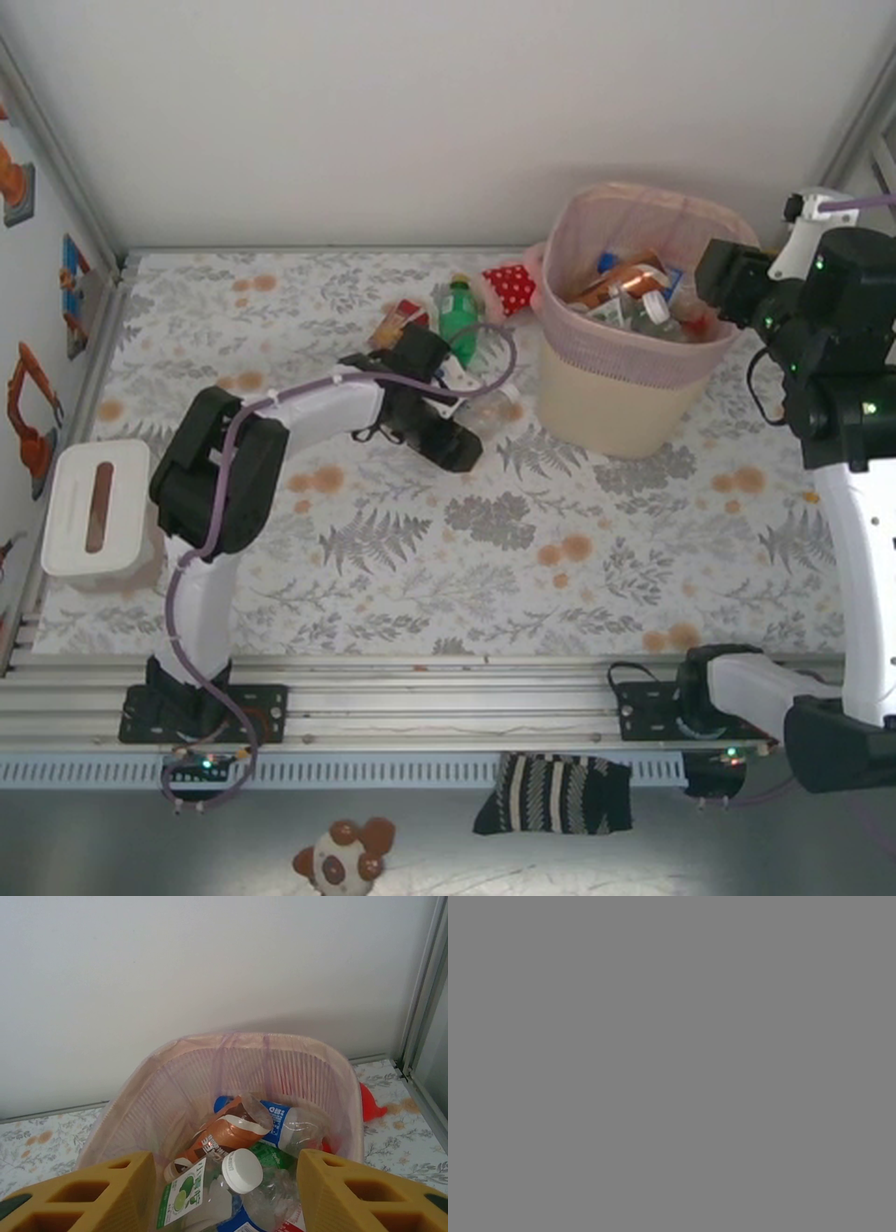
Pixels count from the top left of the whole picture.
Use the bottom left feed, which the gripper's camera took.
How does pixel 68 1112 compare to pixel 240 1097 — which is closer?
pixel 240 1097

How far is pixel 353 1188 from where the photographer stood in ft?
0.234

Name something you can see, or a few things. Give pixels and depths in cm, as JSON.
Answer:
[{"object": "bin", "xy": [176, 1078], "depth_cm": 38.4}]

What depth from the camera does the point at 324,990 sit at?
0.564m

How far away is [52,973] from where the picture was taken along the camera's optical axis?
1.782 feet

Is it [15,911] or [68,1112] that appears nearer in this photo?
[15,911]

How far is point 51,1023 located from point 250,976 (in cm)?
46.2

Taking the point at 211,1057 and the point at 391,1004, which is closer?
the point at 211,1057

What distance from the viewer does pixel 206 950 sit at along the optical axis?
50.7cm

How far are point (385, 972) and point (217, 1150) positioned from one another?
1.570ft

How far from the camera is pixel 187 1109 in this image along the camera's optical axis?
0.415 metres

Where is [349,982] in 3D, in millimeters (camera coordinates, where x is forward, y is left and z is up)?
(551, -250, 163)

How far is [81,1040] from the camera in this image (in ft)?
2.168

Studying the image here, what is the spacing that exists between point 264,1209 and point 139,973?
466mm

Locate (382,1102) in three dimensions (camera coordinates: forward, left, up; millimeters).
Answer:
(553, -317, -78)

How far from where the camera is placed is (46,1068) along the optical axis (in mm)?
727

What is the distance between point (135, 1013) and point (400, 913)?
1.756 ft

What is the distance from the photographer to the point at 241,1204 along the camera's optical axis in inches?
11.17
